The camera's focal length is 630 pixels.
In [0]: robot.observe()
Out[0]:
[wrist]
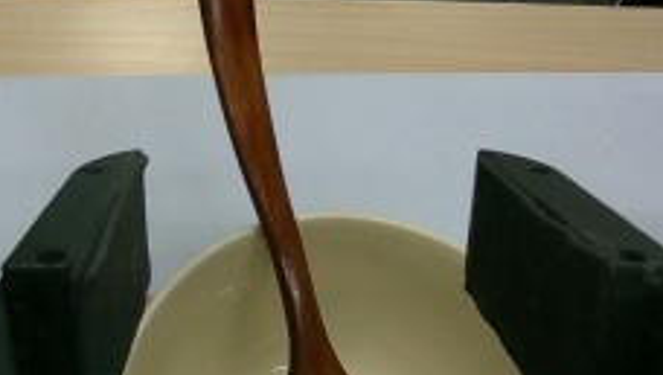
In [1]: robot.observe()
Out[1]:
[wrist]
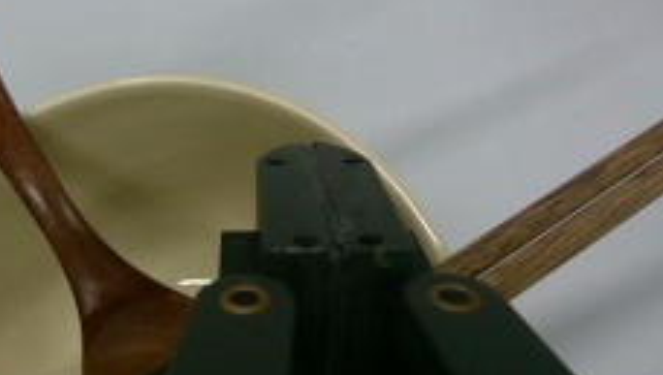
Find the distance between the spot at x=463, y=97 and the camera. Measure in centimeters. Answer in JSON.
{"value_cm": 20.2}
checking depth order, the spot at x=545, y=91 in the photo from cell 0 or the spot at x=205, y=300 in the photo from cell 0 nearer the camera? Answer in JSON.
{"value": "spot at x=205, y=300 in the photo from cell 0"}
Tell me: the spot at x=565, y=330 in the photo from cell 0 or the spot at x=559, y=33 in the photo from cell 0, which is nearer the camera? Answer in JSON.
{"value": "spot at x=565, y=330 in the photo from cell 0"}
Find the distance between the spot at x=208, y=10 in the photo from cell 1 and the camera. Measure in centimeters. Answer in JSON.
{"value_cm": 21.7}
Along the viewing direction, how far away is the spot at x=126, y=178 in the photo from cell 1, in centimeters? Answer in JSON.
{"value_cm": 14.6}
